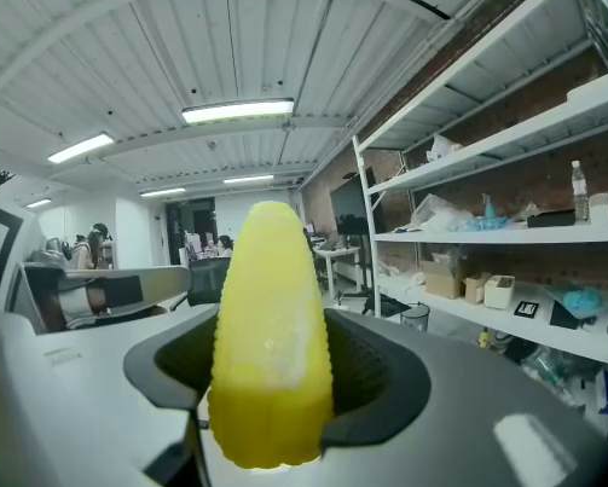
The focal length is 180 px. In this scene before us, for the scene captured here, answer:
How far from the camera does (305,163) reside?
415.2cm

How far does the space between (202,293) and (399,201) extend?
2.257 m

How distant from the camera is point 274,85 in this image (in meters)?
1.555

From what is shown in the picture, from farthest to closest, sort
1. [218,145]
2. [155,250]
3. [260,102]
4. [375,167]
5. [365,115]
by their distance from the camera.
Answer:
[155,250] → [218,145] → [375,167] → [365,115] → [260,102]

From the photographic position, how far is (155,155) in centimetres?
233.1

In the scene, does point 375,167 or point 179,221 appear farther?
point 179,221

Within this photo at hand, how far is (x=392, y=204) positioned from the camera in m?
2.075

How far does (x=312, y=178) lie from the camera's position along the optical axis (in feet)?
14.198

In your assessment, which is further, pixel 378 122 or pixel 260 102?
pixel 378 122

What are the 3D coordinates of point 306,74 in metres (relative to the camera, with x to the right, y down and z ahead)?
(0.090, -1.781, 1.463)

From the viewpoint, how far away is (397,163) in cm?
183.5

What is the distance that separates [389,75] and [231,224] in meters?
4.694

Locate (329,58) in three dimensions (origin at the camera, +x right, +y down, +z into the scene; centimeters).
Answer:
(32.7, -179.2, 127.3)

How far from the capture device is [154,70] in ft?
2.842

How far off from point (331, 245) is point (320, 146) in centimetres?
205.4

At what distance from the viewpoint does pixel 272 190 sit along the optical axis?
16.530 feet

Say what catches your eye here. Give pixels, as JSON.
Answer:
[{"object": "corn cob", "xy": [267, 323]}]

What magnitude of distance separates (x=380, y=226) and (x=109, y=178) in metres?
5.137
